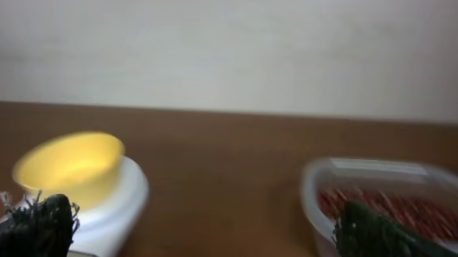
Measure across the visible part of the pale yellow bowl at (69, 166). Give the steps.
True size ≈ 12.2 cm
Edges: (27, 153), (118, 177)
Size in pixels = √((118 - 27)² + (177 - 153)²) = 94 px
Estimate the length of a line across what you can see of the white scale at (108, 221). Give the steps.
True size ≈ 5.0 cm
Edges: (92, 208), (130, 230)
Size in pixels = √((130 - 92)² + (230 - 208)²) = 44 px
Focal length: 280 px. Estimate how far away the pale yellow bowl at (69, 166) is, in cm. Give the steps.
Depth = focal length × true size / size in pixels = 280 × 12.2 / 94 = 36.3 cm
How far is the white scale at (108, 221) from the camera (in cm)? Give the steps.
Depth = focal length × true size / size in pixels = 280 × 5.0 / 44 = 31.8 cm
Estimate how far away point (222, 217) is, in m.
0.354
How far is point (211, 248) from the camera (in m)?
0.311
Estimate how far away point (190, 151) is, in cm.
49.8
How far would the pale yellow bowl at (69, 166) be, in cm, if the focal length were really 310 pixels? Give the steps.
Depth = focal length × true size / size in pixels = 310 × 12.2 / 94 = 40.2 cm
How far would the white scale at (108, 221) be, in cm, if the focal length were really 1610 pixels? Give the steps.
Depth = focal length × true size / size in pixels = 1610 × 5.0 / 44 = 183.0 cm
